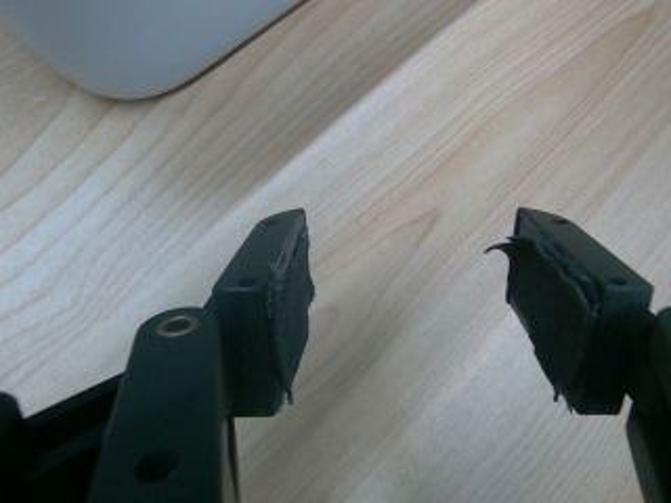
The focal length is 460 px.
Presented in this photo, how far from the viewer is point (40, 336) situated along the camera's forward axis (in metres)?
0.145

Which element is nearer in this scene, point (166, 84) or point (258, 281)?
point (258, 281)

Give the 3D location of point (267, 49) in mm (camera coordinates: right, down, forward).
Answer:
(-25, -76, 174)

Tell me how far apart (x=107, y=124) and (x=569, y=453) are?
0.625 feet

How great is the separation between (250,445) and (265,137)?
102 mm

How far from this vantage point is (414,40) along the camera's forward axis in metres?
0.178

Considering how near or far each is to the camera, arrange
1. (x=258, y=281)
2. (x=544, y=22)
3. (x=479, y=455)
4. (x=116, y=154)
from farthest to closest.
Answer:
1. (x=544, y=22)
2. (x=116, y=154)
3. (x=479, y=455)
4. (x=258, y=281)

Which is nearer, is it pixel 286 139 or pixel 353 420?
pixel 353 420

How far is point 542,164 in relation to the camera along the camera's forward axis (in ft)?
0.549

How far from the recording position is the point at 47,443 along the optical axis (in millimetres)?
69

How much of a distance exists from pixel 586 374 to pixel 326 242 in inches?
3.81

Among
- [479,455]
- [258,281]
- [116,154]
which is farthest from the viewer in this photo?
[116,154]

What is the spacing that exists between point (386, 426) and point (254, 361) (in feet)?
0.253

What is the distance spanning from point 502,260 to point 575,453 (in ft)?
0.222

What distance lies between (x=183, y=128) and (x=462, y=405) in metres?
0.133

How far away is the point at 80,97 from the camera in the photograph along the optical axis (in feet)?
0.542

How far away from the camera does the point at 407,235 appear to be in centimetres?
15.8

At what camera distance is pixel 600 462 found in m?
0.141

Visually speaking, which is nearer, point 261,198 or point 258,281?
point 258,281

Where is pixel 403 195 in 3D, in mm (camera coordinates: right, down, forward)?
(25, -20, 162)

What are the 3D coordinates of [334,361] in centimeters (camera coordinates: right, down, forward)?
(0.0, 3.5, 14.6)

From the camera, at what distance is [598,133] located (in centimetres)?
17.2

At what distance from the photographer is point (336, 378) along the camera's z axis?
0.476 feet
